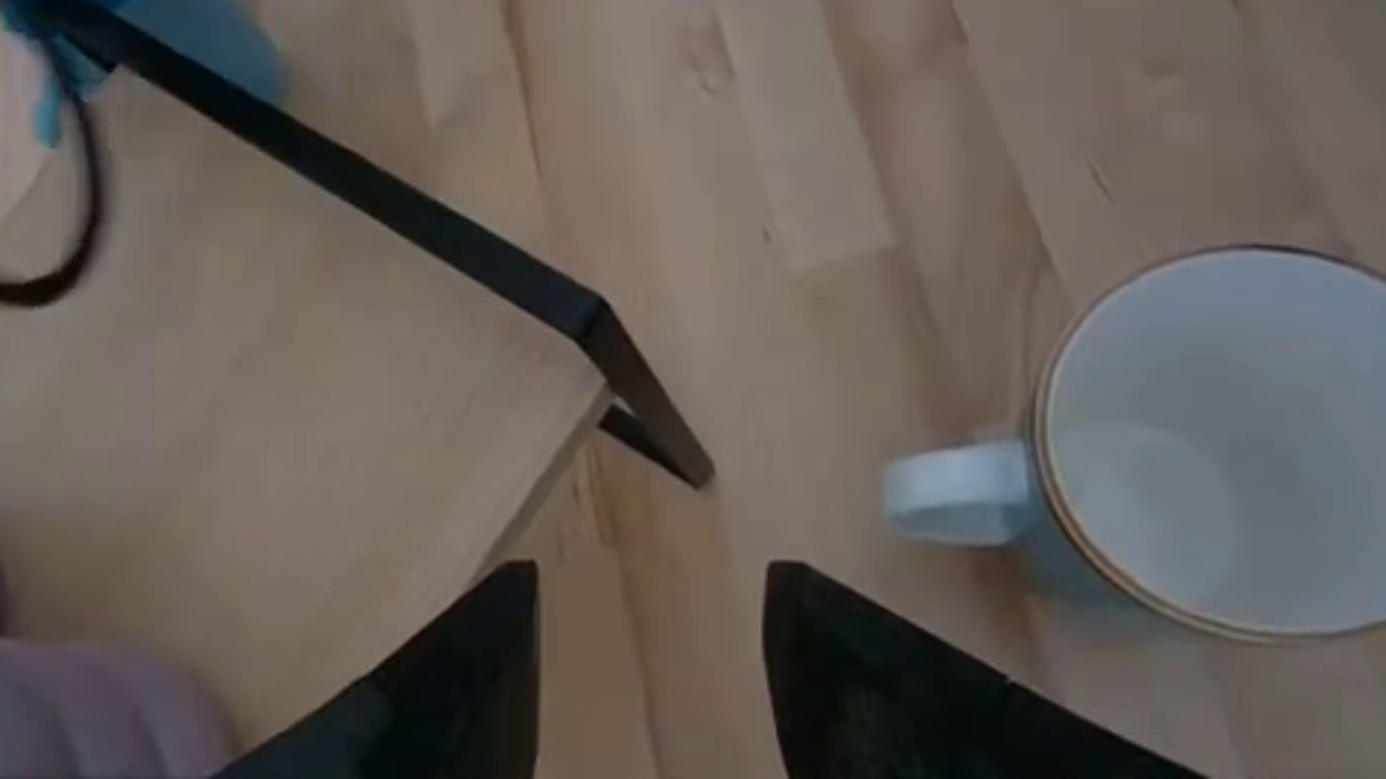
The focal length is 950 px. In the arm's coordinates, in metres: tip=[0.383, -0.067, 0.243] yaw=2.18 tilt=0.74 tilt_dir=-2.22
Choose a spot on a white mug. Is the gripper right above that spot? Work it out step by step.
White mug: at (1261, 442)
Where the gripper would land: (802, 736)
Gap right in the picture ~ 0.127 m
Gap up in the picture ~ 0.065 m
Picture right, in the arm's axes = (cos(yaw), sin(yaw)) = (cos(2.18), sin(2.18)) = (-0.572, 0.820)
Picture up, in the arm's axes = (-sin(yaw), cos(yaw)) = (-0.820, -0.572)
Move = gap right * picture right + gap up * picture up = 0.127 * (-0.572, 0.820) + 0.065 * (-0.820, -0.572) = (-0.126, 0.067) m
New position = tip + move = (0.383, -0.067) + (-0.126, 0.067) = (0.257, 0.000) m
Length of the move = sqrt((-0.126)**2 + 0.067**2) = 0.143 m
Lined up (within 0.02 m)? 0.143 >= 0.02, so no
